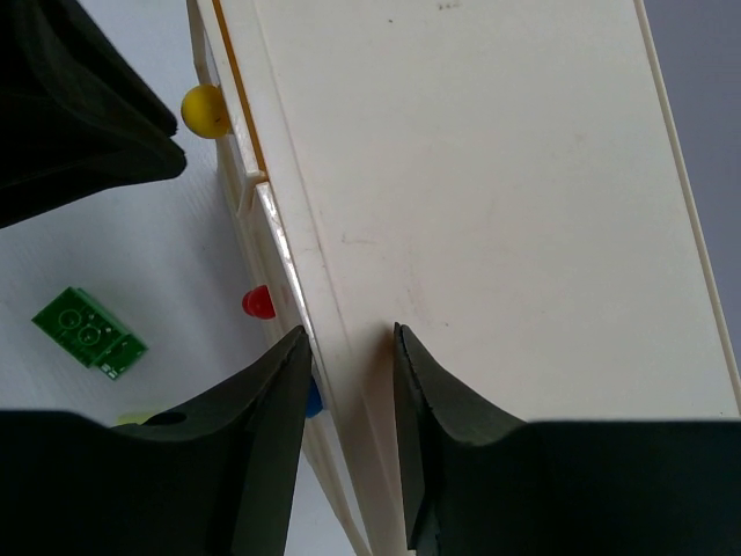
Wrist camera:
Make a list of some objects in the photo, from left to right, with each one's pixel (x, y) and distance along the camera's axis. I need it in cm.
1. light green object: [90, 334], 30.2 cm
2. white drawer cabinet: [506, 184], 15.9 cm

